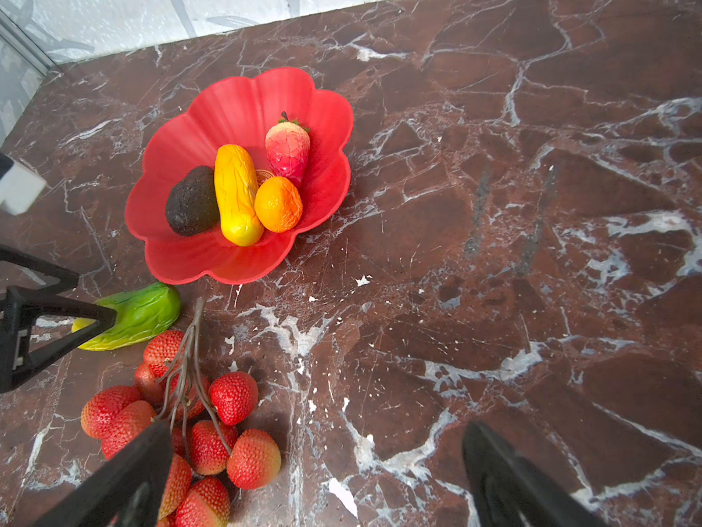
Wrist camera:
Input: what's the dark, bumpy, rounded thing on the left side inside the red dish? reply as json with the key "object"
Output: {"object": "avocado"}
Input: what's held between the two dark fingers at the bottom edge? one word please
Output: nothing
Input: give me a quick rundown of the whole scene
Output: a reddish-brown marble-look surface with white veins has a red scalloped bowl on it, with a few fruits and a yellow elongated item inside. near the bowl there's a green elongated vegetable and a bunch of strawberries on stems. dark gripper fingers show at the bottom edge, and another black jaw-like piece pokes in from the left.
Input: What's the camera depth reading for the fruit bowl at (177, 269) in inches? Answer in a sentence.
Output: It's about 10.6 inches away.
